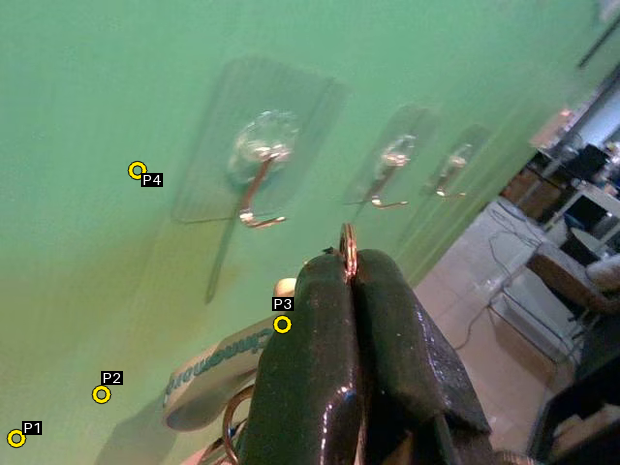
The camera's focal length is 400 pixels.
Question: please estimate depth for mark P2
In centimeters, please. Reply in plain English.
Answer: Mark P2 lies at roughly 16.0 cm from the camera.

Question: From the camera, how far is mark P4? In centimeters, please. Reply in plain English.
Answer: Along the camera's viewing axis, mark P4 is 10.2 cm out.

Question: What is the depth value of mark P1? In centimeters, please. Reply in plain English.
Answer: The depth of mark P1 is 14.5 cm.

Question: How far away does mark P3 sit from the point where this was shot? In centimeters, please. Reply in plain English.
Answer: From the lens, mark P3 is about 7.0 cm away.

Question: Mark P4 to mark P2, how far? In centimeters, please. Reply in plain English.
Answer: The estimated distance from mark P2 to mark P4 is 10.8 cm.

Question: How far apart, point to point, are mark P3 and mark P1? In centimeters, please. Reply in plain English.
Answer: As the crow flies, mark P3 to mark P1 is 14.0 cm.

